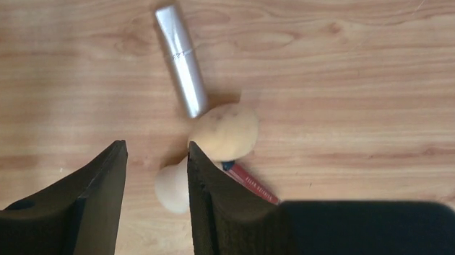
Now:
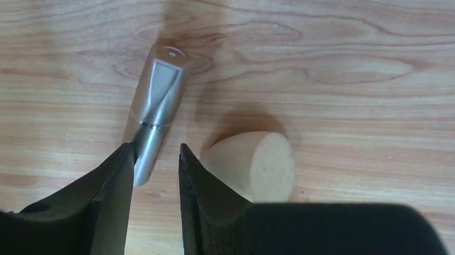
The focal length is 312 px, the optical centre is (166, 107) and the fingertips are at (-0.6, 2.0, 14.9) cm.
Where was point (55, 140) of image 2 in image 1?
[63, 115]
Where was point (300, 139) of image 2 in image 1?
[241, 96]
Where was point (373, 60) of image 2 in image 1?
[271, 33]
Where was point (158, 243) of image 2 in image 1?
[141, 223]
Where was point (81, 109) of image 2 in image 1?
[88, 83]
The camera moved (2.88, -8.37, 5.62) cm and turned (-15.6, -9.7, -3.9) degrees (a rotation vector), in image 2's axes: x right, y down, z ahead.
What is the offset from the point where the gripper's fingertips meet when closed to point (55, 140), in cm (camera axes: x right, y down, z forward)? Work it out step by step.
Same point in image 1: (63, 115)
Lens distortion: small
With the camera's turn undone = (63, 115) rotated by (15.6, 9.7, 3.9) degrees = (119, 24)
Shift in y = 24 - 140 = -116 px
Pixels from centre = 24 - 107 = -83 px
Depth = (focal length * move down - pixels from centre * move ahead) / shift = (312 * (-8.37) - (-83) * 5.62) / (-116) = (-2611.44 - (-466.46)) / (-116) = -2144.98 / (-116) = 18.5 cm
Right of the camera = (x - centre x) * depth / focal length = (55 - 166) * 18.5 / 312 = -6.6 cm
Down from the camera = (y - centre y) * depth / focal length = (140 - 107) * 18.5 / 312 = 2.0 cm
From the fingertips = (right, down, depth) - fingertips = (-6.6, 2.0, 18.5) - (-0.6, 2.0, 14.9) = (-6.0, 0.0, 3.6) cm
Between the fingers? no
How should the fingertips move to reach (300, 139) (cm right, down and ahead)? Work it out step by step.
Same point in image 1: (241, 96)
Lens distortion: small
With the camera's turn undone = (241, 96) rotated by (15.6, 9.7, 3.9) degrees = (309, 12)
Shift in y = 12 - 139 = -127 px
Pixels from centre = 12 - 107 = -95 px
Depth = (focal length * move down - pixels from centre * move ahead) / shift = (312 * (-8.37) - (-95) * 5.62) / (-127) = (-2611.44 - (-533.9)) / (-127) = -2077.54 / (-127) = 16.4 cm
Right of the camera = (x - centre x) * depth / focal length = (300 - 166) * 16.4 / 312 = 7.0 cm
Down from the camera = (y - centre y) * depth / focal length = (139 - 107) * 16.4 / 312 = 1.7 cm
From the fingertips = (right, down, depth) - fingertips = (7.0, 1.7, 16.4) - (-0.6, 2.0, 14.9) = (7.6, -0.3, 1.5) cm
Between the fingers? no
